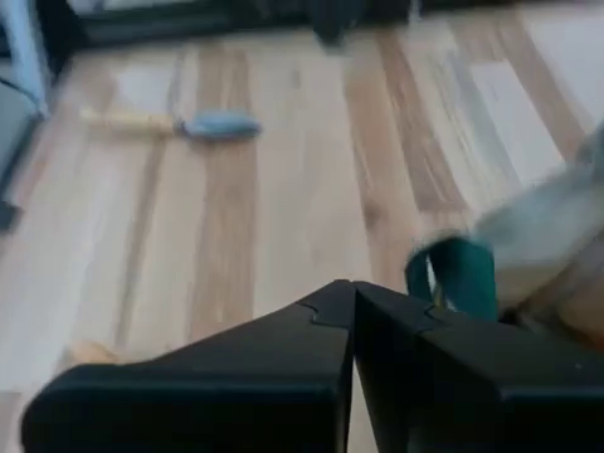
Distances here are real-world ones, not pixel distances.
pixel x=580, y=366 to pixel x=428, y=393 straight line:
2 centimetres
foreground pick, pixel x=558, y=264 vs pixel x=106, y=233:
Pixel x=558, y=264
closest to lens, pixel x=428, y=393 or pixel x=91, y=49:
Pixel x=428, y=393
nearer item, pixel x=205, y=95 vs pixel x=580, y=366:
Pixel x=580, y=366
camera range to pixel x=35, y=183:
39 centimetres
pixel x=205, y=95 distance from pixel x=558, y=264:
37 centimetres
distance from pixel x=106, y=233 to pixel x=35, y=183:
11 centimetres
